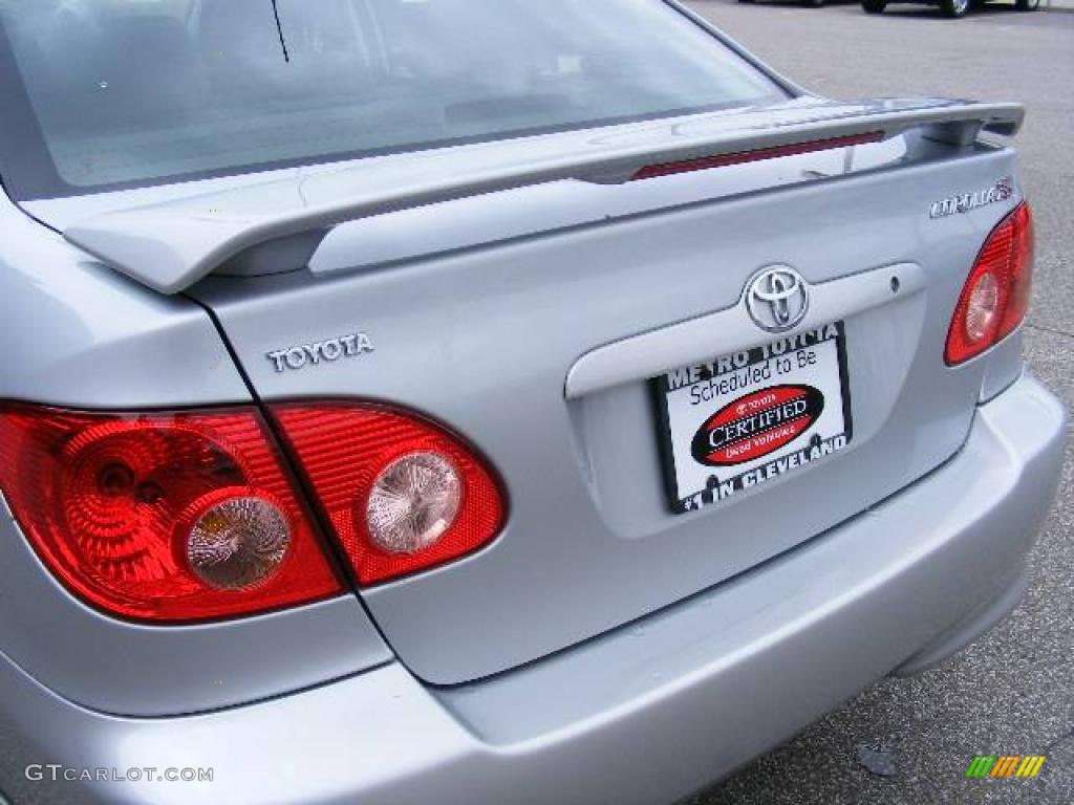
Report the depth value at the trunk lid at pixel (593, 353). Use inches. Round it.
86 in from the camera.
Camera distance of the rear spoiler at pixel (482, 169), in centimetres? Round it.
I'd estimate 220 cm.
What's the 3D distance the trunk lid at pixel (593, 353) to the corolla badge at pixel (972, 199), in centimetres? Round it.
Straight line: 79 cm.
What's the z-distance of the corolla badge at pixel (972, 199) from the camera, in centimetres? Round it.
265 cm.
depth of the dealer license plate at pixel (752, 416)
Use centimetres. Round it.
239 cm from the camera.
